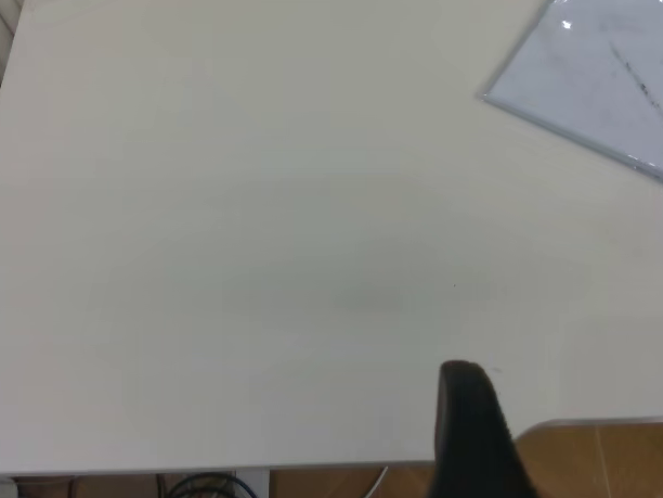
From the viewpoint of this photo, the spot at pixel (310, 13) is 63 cm away.
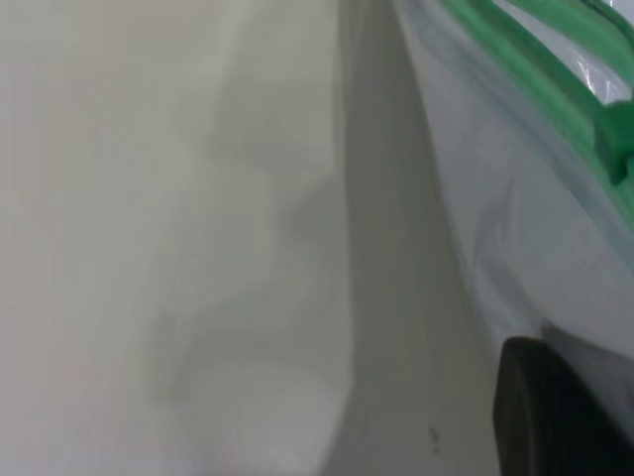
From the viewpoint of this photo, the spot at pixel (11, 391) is 20 cm away.
